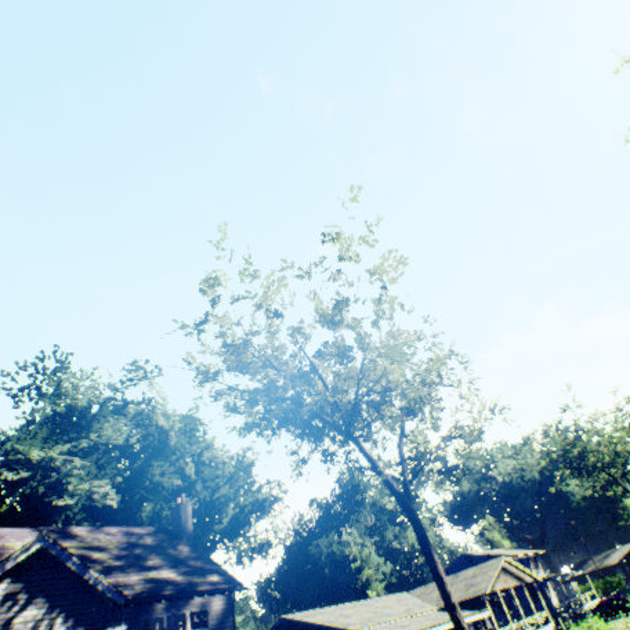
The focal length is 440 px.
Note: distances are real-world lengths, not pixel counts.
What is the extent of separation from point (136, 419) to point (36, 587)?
38203mm

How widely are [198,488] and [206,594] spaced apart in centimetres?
3538

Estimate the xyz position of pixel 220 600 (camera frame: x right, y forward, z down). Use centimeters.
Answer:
(-394, 1765, 1204)

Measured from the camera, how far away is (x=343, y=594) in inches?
2394

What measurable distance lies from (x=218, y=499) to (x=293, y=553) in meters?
26.3

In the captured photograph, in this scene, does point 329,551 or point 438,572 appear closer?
point 438,572

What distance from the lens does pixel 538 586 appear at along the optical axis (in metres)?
52.3

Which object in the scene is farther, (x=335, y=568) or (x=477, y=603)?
(x=335, y=568)

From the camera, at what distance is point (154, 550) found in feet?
65.4

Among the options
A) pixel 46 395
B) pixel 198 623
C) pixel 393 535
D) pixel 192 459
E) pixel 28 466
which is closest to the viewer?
pixel 198 623

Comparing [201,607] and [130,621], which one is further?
[201,607]

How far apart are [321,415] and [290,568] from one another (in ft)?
178

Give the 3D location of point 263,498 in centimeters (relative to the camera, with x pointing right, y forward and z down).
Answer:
(-646, 5427, 2349)

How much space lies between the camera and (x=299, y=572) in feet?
214

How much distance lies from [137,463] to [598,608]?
45.7 m

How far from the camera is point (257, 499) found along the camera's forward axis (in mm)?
55444

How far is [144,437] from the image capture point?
172ft

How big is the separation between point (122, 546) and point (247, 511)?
39064 mm

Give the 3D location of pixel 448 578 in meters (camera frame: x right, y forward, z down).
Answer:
(11.91, 36.79, 23.64)

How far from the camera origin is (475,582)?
32.4 meters

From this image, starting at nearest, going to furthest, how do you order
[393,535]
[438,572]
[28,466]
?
[438,572]
[28,466]
[393,535]

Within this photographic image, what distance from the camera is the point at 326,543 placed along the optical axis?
6294 cm

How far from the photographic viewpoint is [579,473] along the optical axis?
2067 inches
